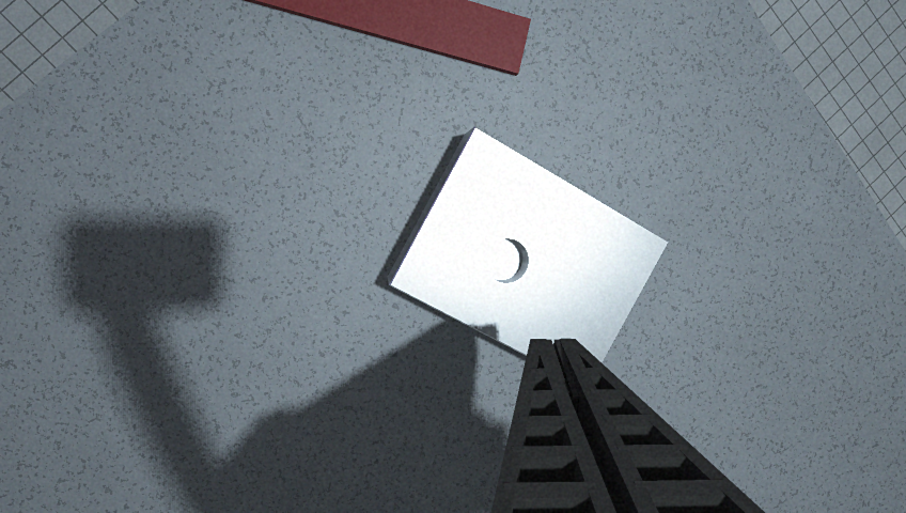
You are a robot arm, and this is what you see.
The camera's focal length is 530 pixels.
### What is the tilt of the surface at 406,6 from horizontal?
0 deg

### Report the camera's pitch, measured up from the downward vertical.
10 deg

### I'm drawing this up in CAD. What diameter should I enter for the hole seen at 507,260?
1.7 cm

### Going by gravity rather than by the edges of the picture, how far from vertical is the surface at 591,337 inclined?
90 deg

